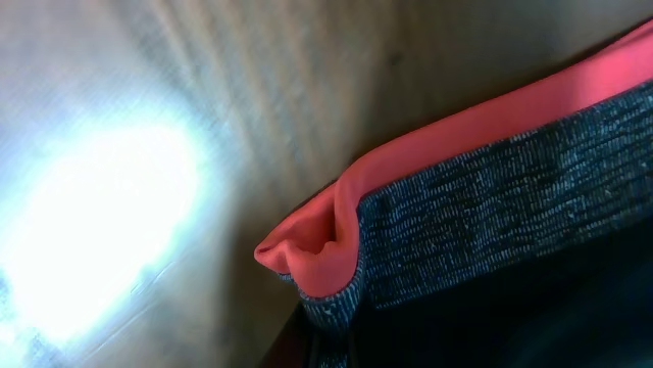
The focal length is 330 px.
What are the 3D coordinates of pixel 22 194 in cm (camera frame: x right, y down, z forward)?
(-7.5, 0.3, 8.1)

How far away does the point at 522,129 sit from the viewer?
88mm

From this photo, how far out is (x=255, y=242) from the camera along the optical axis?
0.09 m

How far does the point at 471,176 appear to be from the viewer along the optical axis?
0.289ft

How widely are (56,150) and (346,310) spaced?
0.260ft

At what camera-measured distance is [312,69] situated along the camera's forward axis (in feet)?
0.28

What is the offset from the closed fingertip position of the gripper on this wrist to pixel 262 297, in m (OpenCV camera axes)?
(-0.019, -0.001, 0.002)

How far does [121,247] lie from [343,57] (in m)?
0.08

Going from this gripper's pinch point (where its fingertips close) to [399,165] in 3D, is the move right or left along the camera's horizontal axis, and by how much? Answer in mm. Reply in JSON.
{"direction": "right", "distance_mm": 19}

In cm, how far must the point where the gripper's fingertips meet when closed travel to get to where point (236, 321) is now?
2.7

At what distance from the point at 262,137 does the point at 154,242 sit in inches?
1.60

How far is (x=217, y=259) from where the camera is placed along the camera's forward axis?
0.09 m

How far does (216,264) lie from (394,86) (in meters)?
0.07

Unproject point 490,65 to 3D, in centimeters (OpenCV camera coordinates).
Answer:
(4.5, -3.3, 9.1)

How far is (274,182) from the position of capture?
90mm

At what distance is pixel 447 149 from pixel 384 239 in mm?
29

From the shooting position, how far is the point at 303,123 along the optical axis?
3.43 inches

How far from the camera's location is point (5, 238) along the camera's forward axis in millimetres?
82

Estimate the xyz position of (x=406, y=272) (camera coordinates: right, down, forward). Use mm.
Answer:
(22, 25, 95)

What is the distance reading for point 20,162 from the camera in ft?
0.26
